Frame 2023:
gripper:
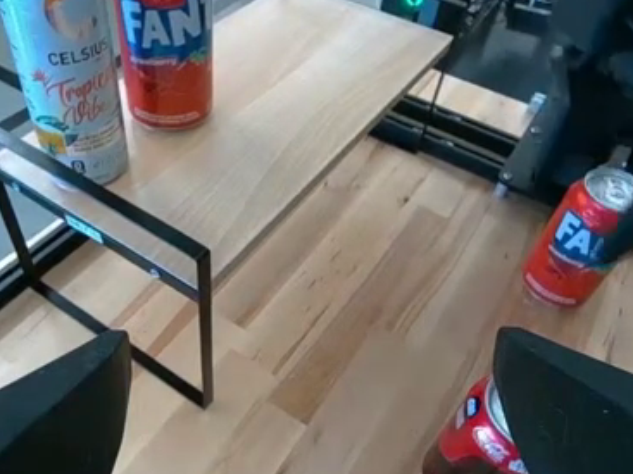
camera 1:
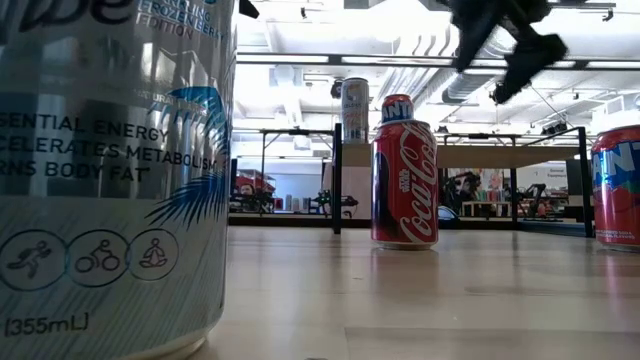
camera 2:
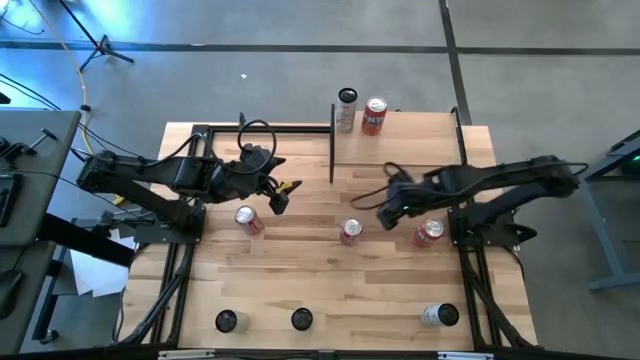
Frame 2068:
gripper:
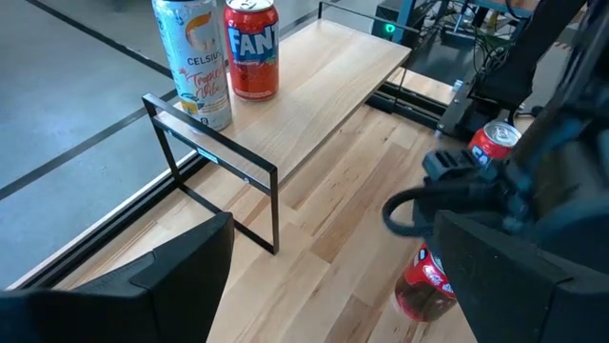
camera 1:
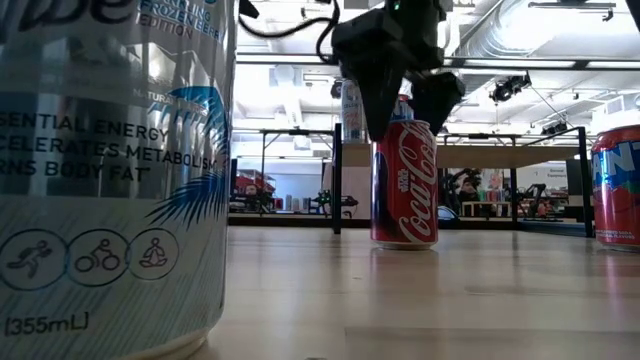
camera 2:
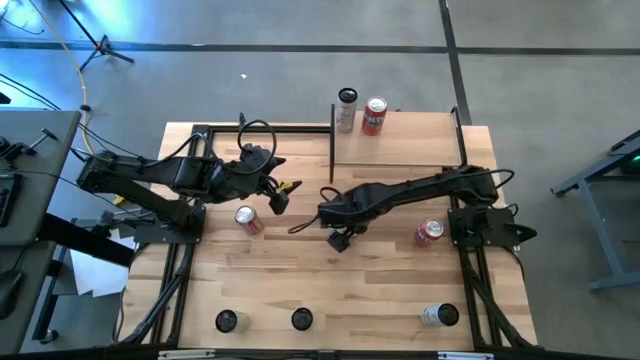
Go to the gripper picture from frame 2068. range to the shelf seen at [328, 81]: 0.470 meters
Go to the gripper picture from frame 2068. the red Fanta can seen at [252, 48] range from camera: 0.359 meters
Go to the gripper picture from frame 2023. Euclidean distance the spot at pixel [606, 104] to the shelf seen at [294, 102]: 0.225 meters
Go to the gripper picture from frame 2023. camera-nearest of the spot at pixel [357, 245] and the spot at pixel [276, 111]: The spot at pixel [276, 111]
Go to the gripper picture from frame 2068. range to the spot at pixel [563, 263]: 0.067 meters
